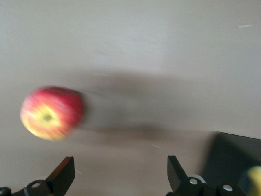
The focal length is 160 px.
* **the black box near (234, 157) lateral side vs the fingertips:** right
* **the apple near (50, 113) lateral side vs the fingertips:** left
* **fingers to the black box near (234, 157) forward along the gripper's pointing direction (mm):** 39
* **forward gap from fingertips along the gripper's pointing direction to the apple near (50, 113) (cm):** 3.3
